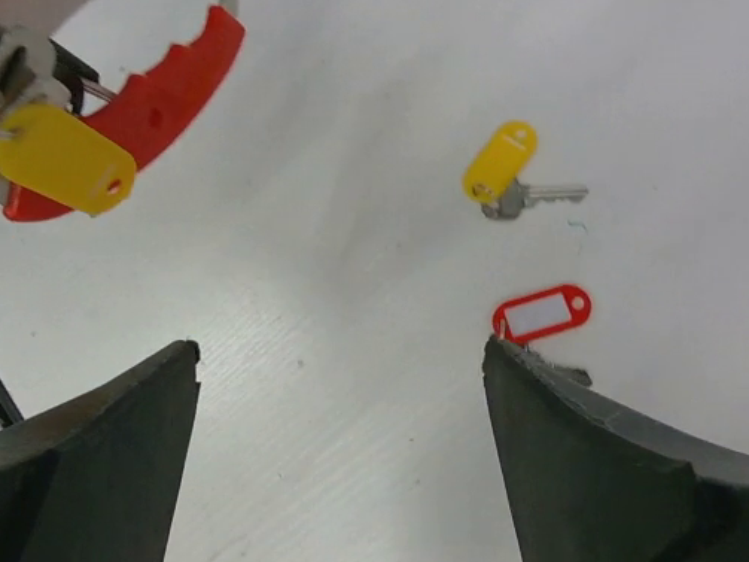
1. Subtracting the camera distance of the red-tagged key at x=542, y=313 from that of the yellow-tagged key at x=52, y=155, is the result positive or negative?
Negative.
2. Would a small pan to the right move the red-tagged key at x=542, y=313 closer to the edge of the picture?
No.
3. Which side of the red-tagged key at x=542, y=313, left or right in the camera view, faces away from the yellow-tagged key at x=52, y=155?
Right.
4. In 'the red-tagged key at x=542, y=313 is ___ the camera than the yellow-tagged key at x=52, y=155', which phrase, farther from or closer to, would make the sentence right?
Farther from.
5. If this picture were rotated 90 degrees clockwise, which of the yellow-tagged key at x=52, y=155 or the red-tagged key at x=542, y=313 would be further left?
The red-tagged key.
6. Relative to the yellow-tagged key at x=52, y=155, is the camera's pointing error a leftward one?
No.
